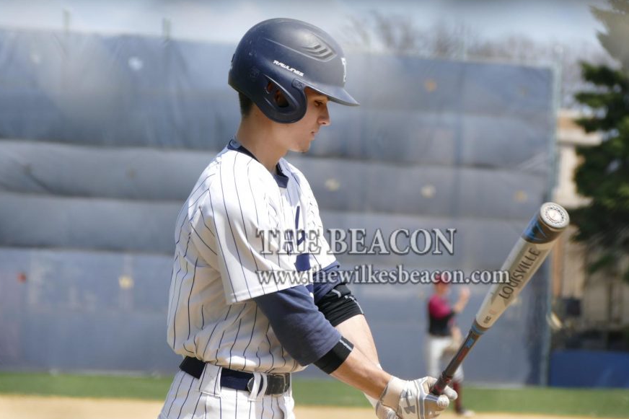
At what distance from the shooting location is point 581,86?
2051 centimetres

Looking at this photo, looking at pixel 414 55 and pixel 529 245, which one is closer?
pixel 529 245

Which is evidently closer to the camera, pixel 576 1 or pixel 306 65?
pixel 306 65

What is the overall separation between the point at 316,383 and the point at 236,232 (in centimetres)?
1346

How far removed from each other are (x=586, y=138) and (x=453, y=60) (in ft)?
21.9

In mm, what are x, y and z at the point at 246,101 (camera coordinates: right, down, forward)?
(-147, -233, 3568)

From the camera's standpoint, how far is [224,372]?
10.9ft

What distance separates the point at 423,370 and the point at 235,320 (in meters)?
13.2

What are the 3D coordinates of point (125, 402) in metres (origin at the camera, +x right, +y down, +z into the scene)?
(-1.53, 1.56, 13.49)

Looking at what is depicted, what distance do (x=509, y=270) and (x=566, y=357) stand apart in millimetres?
14828

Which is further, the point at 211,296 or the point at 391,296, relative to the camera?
the point at 391,296

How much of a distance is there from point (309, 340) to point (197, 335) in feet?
0.81

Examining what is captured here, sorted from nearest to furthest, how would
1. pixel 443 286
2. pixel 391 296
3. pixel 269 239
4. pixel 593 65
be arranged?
pixel 269 239
pixel 443 286
pixel 391 296
pixel 593 65

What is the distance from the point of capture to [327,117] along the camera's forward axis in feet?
11.8

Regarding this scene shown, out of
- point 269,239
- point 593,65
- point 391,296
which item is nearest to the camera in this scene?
point 269,239

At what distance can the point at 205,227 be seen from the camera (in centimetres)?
322

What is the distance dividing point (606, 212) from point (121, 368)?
269 inches

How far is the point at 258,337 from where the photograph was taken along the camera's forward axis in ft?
10.8

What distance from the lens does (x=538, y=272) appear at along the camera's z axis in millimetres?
16968

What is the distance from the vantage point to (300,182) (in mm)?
3795

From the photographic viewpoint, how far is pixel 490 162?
17.7 m

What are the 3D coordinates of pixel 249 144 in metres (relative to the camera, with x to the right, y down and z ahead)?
(-0.13, -0.14, 3.47)

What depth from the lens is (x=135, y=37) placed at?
16.7 m
